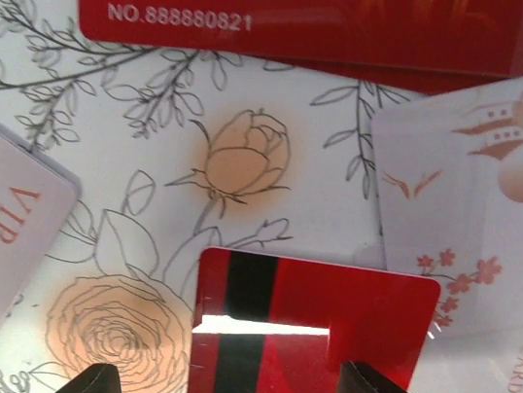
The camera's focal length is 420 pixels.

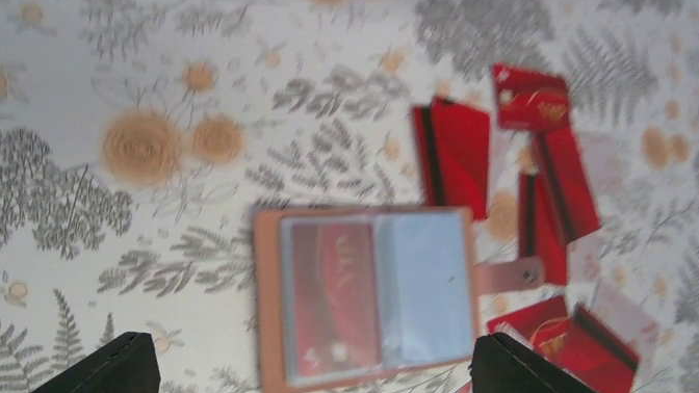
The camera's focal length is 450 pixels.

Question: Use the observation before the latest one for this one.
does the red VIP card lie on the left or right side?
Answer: right

